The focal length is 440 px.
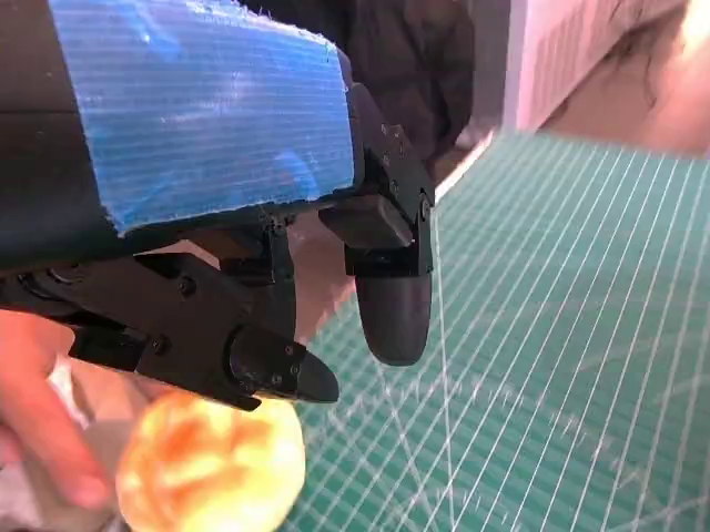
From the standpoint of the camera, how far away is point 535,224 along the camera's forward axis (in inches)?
12.01

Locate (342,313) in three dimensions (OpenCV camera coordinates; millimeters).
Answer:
(-7, 28, 271)

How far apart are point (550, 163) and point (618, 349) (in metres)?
0.185

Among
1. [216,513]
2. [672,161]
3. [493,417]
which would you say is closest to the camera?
[216,513]

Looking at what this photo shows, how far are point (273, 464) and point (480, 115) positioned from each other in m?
1.575

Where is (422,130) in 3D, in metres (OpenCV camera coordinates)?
(0.155, -0.314, 0.985)

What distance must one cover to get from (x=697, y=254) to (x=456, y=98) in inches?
36.82

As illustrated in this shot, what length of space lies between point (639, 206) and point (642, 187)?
0.080 feet

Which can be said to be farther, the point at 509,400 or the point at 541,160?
the point at 541,160

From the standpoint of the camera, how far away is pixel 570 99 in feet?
5.932

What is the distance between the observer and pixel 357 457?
205 millimetres

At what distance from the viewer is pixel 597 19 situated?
68.32 inches

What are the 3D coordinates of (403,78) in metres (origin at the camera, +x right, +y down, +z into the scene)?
(0.107, -0.411, 0.934)

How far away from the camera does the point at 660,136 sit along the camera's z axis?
1502 mm

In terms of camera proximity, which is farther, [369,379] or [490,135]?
[490,135]

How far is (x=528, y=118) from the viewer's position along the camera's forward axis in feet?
5.163

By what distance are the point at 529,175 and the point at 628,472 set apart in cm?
23.2

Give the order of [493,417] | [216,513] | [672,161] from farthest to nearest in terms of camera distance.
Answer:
[672,161]
[493,417]
[216,513]

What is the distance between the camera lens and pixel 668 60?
1.917 meters

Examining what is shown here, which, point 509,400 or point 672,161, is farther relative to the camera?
point 672,161

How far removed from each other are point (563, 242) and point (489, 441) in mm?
152

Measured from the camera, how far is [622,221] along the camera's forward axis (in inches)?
11.59

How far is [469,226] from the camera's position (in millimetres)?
313
